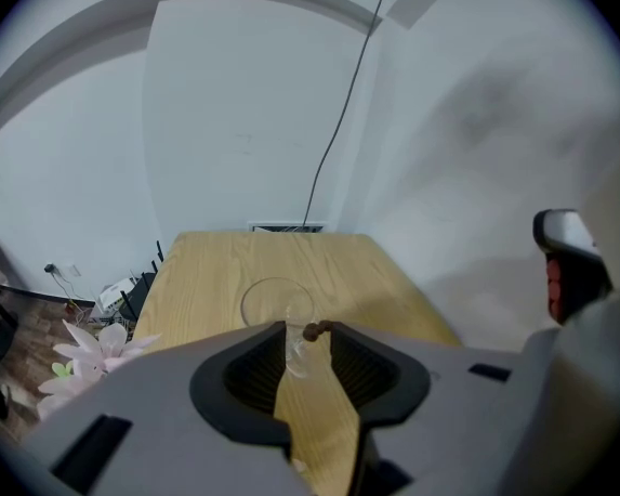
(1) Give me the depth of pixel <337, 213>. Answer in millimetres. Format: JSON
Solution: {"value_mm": 645}
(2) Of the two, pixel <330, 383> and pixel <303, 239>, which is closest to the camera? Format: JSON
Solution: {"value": "pixel <330, 383>"}
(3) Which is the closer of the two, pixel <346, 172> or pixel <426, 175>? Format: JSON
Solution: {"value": "pixel <426, 175>"}
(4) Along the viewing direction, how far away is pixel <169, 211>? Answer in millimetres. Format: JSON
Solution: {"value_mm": 448}
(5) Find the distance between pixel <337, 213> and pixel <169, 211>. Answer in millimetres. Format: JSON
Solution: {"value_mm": 623}
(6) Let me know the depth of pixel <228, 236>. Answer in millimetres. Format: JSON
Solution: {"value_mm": 417}
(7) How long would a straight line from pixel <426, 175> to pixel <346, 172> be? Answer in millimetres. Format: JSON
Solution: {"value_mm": 271}
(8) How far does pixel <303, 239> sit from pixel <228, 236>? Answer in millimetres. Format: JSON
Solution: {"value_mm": 213}
